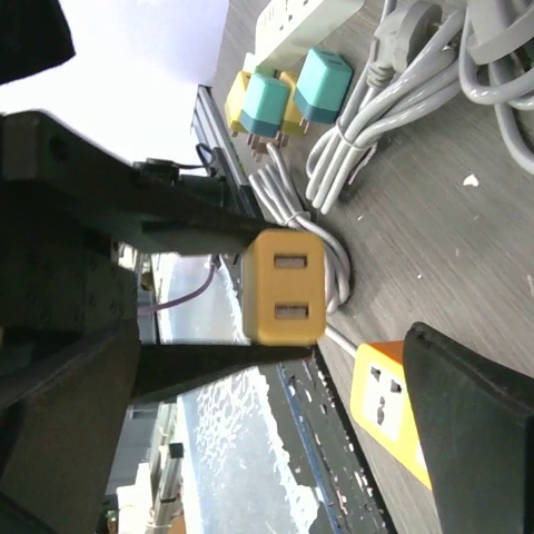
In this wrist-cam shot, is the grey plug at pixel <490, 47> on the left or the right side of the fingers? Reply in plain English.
Right!

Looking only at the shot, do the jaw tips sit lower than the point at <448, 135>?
Yes.

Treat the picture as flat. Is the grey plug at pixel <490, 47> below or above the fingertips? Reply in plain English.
In the picture, the grey plug at pixel <490, 47> is above the fingertips.

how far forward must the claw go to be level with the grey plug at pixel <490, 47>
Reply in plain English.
Roughly 102 mm.

